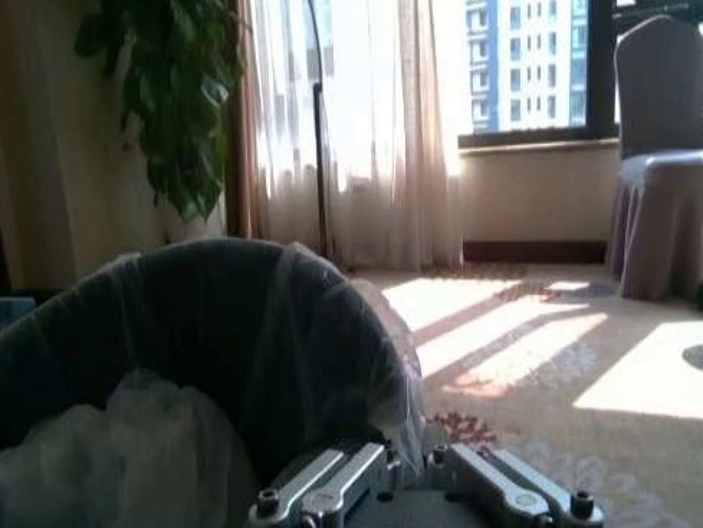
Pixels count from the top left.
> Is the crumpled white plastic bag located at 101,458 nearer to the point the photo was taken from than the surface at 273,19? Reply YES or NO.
YES.
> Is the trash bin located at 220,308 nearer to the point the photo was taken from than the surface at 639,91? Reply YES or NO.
YES.
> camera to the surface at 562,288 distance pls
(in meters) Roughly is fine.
It's about 2.07 m away.
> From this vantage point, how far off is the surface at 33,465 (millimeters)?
I'd say 201 mm.
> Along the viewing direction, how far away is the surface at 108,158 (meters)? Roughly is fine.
Its depth is about 2.56 m.
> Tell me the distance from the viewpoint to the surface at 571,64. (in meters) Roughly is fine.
Roughly 2.47 m from the viewpoint.
